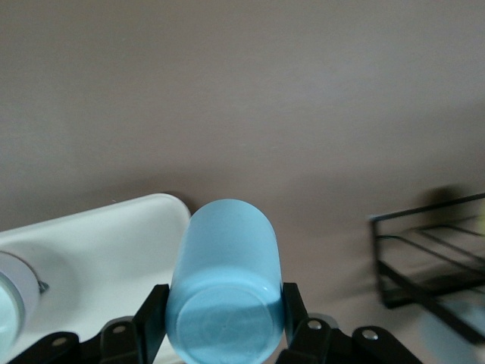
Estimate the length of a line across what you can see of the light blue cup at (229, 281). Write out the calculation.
True span ≈ 5.2 cm
Opposite edges: (172, 281), (280, 281)
Span in pixels = 280 − 172 = 108 px
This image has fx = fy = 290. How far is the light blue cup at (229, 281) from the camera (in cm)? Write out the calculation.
Distance = focal length × true span / span in pixels = 290 × 5.2 / 108 = 14.0 cm
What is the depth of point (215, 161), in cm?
35.1
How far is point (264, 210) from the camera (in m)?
0.368
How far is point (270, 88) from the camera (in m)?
0.344
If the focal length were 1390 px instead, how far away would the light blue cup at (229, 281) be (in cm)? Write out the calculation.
Distance = focal length × true span / span in pixels = 1390 × 5.2 / 108 = 66.9 cm
